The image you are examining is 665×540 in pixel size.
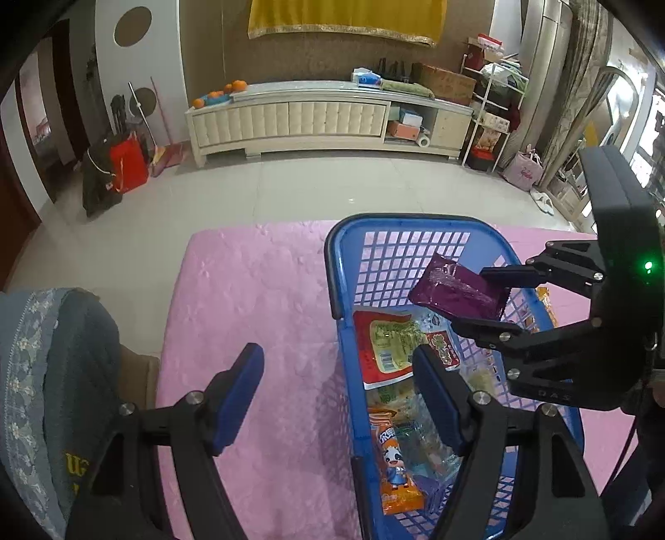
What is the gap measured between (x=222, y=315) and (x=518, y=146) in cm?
203.0

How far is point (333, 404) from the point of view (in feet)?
0.751

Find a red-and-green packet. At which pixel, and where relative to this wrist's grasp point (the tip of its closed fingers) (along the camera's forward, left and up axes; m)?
[385,344], offset (0.115, -0.049, -0.031)

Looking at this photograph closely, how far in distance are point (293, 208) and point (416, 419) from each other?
3.287 ft

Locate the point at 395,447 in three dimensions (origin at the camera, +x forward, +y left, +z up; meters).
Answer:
(0.159, -0.045, -0.128)

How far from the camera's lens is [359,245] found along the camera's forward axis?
0.708 feet

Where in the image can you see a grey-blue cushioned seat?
(50, 374)

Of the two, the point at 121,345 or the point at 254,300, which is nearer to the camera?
the point at 254,300

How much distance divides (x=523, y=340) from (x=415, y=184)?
131.0cm

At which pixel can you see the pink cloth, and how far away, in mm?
[257,306], 289 mm

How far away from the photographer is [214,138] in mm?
1135

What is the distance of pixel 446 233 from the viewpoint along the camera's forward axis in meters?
0.220

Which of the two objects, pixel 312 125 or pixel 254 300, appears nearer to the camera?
pixel 254 300

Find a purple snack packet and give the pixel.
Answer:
(453, 286)

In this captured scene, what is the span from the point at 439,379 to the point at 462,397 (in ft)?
0.042

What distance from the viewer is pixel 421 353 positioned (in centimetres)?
10.3

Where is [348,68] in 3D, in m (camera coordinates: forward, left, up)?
(1.189, -0.072, 1.316)

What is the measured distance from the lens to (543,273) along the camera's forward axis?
0.462ft

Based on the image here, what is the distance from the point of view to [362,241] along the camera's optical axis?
0.213 m

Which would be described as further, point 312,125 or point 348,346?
point 312,125

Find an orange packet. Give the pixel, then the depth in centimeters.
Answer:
[395,469], 14.0 centimeters

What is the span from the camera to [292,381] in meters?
0.241

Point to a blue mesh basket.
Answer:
(332,266)
